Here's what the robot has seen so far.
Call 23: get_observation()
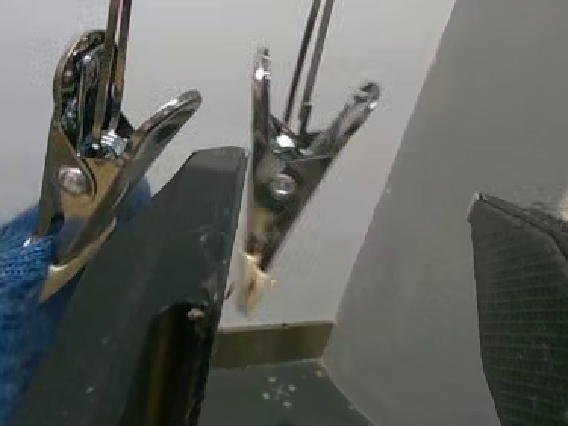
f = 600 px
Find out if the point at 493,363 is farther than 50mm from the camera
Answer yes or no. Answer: yes
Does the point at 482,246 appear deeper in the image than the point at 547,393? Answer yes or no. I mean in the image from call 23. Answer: yes
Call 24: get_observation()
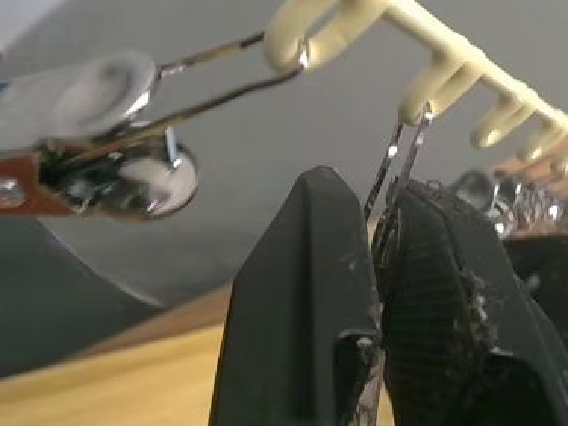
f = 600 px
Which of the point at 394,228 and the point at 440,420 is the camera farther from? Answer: point at 394,228
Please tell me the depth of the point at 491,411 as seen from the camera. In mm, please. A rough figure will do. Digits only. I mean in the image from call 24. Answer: 64
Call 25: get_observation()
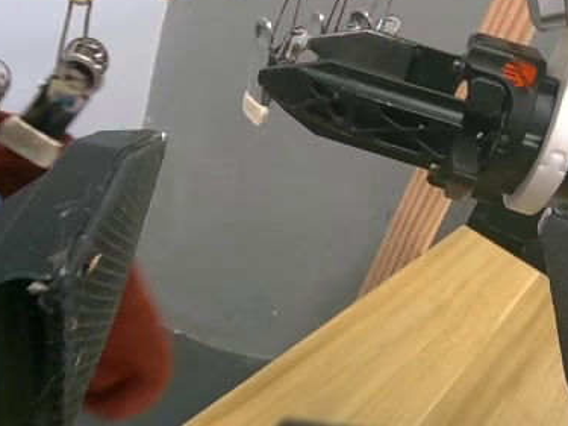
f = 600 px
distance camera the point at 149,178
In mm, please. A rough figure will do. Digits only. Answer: 90
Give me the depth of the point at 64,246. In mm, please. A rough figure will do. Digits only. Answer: 66
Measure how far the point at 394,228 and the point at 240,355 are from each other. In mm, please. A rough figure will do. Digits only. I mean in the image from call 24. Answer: 32
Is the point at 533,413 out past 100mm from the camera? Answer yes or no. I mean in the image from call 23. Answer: no
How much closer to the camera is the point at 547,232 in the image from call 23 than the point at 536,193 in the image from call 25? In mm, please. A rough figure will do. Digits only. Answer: 112
